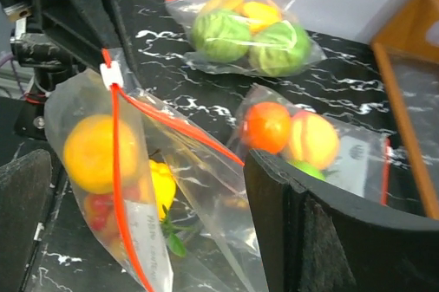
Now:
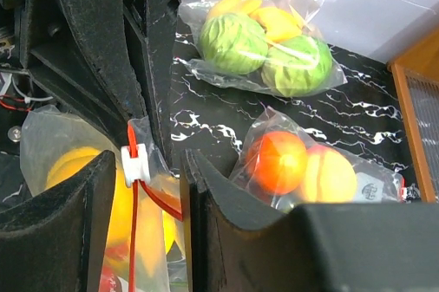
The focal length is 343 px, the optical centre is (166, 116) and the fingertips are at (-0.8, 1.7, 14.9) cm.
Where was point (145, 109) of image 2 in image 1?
[119, 42]
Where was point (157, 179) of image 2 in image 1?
[134, 94]
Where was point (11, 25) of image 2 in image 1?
out of view
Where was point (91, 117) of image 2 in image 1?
[87, 59]
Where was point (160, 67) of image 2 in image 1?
[125, 10]
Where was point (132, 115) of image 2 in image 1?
[109, 45]
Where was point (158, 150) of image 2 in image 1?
[132, 74]
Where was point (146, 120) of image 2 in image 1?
[120, 51]
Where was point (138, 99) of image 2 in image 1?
[112, 34]
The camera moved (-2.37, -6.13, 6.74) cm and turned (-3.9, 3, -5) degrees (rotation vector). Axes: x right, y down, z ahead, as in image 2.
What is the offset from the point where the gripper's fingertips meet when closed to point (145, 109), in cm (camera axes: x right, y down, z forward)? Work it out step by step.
Match in image 1: (119, 42)
Lens distortion: small
Without the rotation = (119, 42) rotated by (3.9, -3, 5) degrees = (107, 12)
Shift in y = 12 - 109 = -97 px
Pixels from centre = 12 - 116 = -104 px
Depth = (focal length * move down - pixels from centre * move ahead) / shift = (343 * (-6.13) - (-104) * 6.74) / (-97) = (-2102.59 - (-700.96)) / (-97) = -1401.63 / (-97) = 14.4 cm
Right of the camera = (x - centre x) * depth / focal length = (145 - 166) * 14.4 / 343 = -0.9 cm
Down from the camera = (y - centre y) * depth / focal length = (109 - 116) * 14.4 / 343 = -0.3 cm
Offset = (right, down, depth) - fingertips = (-0.9, -0.3, 14.4) - (-0.8, 1.7, 14.9) = (-0.1, -2.0, -0.5) cm
If I closed now, would that point be between the fingertips? maybe
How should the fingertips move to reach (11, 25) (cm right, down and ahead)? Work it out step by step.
Match in image 1: out of view, so can't triangulate
Depth ≈ 14.6 cm
Right of the camera = (x - centre x) * depth / focal length = (11 - 166) * 14.6 / 343 = -6.6 cm
Down from the camera = (y - centre y) * depth / focal length = (25 - 116) * 14.6 / 343 = -3.9 cm
Offset = (right, down, depth) - fingertips = (-6.6, -3.9, 14.6) - (-0.8, 1.7, 14.9) = (-5.8, -5.6, -0.3) cm
If I closed now, would that point be between the fingertips? no
